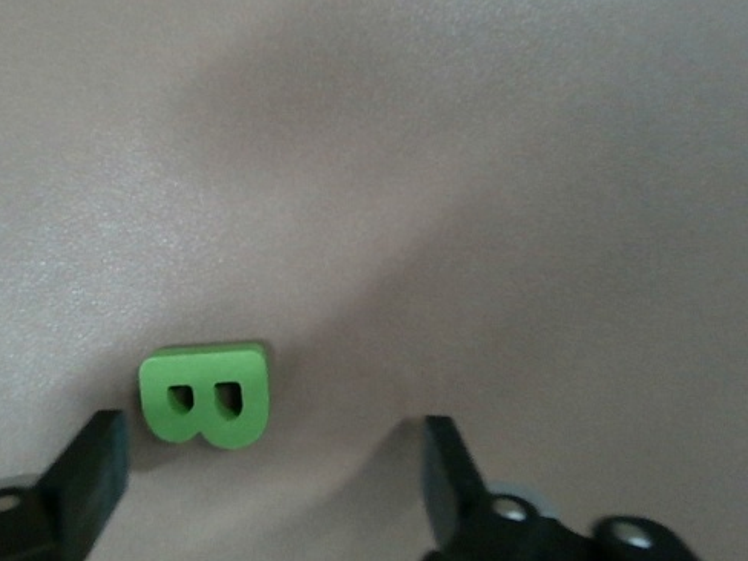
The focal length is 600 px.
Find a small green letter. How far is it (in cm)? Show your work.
Location: (203, 388)
Edges: (142, 400), (267, 393)
Apparent size = √((267 - 142)² + (400 - 393)²) = 125 px
Real size ≈ 3.1 cm
Distance = focal length × real size / apparent size = 600 × 3.1 / 125 = 14.9 cm
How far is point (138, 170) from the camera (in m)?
0.149
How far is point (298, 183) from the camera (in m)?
0.150
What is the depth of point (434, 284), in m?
0.153
